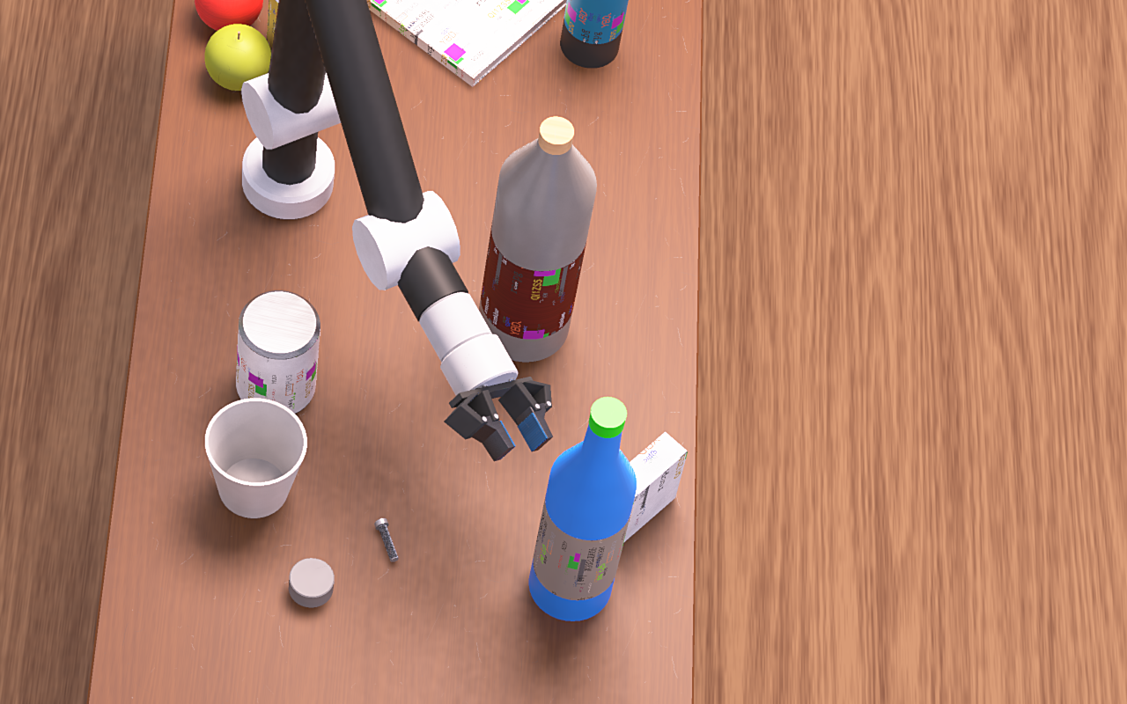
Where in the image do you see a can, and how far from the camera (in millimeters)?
[278, 349], 2986 millimeters

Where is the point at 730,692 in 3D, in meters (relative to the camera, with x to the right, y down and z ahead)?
(0.197, 0.402, 3.922)

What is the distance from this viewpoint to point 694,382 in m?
3.145

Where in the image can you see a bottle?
(585, 519)

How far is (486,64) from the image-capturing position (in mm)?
3301

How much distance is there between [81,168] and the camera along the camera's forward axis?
13.862 ft

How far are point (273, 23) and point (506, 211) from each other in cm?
41.0

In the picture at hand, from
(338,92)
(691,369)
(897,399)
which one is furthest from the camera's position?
(897,399)

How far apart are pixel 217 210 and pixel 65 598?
2.821 feet

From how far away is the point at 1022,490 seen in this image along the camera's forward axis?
4.115 meters

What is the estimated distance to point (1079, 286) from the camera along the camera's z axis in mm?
4290

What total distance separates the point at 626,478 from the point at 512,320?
0.983 feet

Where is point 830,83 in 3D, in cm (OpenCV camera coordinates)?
(35.6, -35.9, 442.5)

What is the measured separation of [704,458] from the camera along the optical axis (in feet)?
13.423

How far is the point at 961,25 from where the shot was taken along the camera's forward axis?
177.26 inches

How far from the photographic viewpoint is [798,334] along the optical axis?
4204 mm

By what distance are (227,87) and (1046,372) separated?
137.8 centimetres

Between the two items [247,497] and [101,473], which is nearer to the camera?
[247,497]
